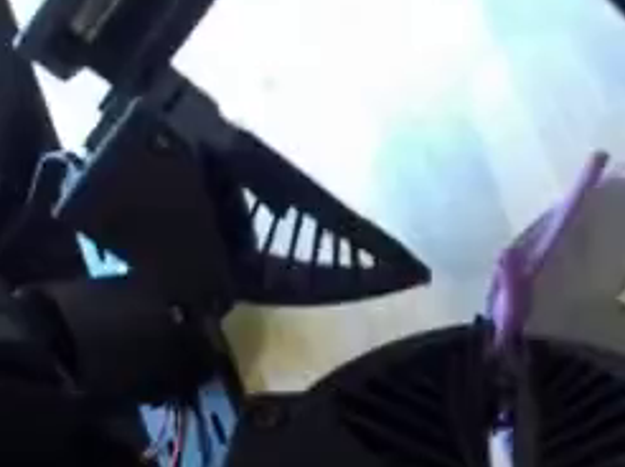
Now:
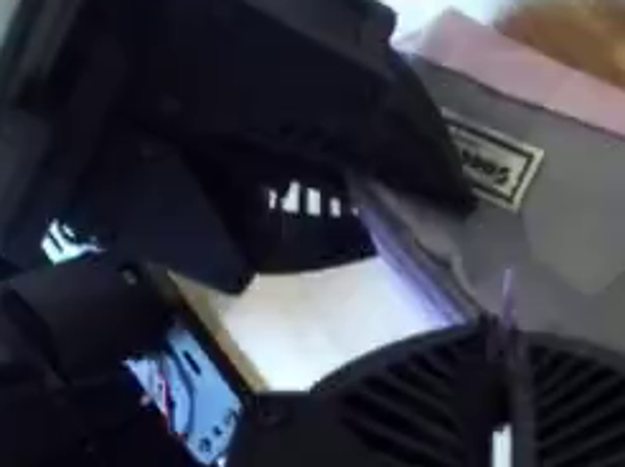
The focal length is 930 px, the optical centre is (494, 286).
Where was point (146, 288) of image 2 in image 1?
[193, 331]
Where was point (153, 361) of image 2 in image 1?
[173, 413]
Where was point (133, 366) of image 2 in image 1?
[147, 413]
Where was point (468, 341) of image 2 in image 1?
on the gripper
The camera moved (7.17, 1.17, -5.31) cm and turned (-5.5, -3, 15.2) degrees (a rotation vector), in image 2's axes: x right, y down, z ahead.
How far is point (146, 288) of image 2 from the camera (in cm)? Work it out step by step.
Same point in image 1: (193, 331)
Lens distortion: small
Corrected for the turn = (193, 331) rotated by (5.5, 3, -15.2) degrees = (257, 312)
Shift in x = 257 - 146 = 111 px
Pixels from centre = 257 - 494 = -237 px
Depth = (focal length * move right - pixels from centre * move ahead) / shift = (930 * 7.17 - (-237) * (-5.31)) / 111 = (6668.1 - 1258.47) / 111 = 5409.63 / 111 = 48.7 cm
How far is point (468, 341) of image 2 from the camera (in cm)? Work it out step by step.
Same point in image 1: it moves with the camera, so can't triangulate
Depth ≈ 16.9 cm
